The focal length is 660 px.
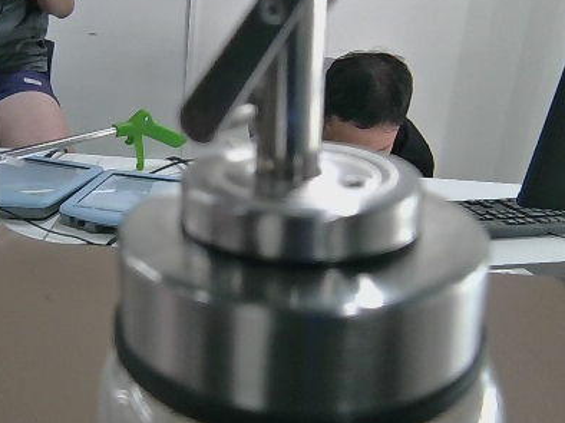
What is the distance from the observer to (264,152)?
7.67 inches

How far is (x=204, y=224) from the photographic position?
0.184 metres

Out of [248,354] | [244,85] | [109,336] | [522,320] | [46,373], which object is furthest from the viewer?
[522,320]

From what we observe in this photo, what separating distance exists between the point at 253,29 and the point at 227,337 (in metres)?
0.082

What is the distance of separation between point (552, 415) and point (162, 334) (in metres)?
0.397

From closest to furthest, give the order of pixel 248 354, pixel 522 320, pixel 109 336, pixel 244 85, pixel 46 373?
pixel 248 354 < pixel 244 85 < pixel 46 373 < pixel 109 336 < pixel 522 320

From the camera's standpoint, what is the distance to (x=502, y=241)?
3.564 feet

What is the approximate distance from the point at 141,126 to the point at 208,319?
3.530 feet

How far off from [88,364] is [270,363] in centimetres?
34.5

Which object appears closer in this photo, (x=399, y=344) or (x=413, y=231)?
(x=399, y=344)

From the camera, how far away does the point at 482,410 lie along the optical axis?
232mm

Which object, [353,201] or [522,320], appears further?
[522,320]

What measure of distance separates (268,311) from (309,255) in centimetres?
2.1

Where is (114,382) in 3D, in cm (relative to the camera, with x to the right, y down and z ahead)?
(-5.0, 5.1, 19.4)

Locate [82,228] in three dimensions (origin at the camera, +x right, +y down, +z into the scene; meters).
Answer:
(-0.291, 0.025, 0.944)

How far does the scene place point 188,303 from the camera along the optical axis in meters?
0.167

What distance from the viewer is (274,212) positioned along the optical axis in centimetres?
17.4

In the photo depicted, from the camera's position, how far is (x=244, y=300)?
0.164 metres

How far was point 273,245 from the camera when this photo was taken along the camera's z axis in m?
0.175

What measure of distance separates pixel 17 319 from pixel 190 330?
40.3cm

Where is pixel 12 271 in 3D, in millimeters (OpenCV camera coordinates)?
(-248, 56, 591)

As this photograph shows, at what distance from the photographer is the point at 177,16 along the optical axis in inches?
94.90
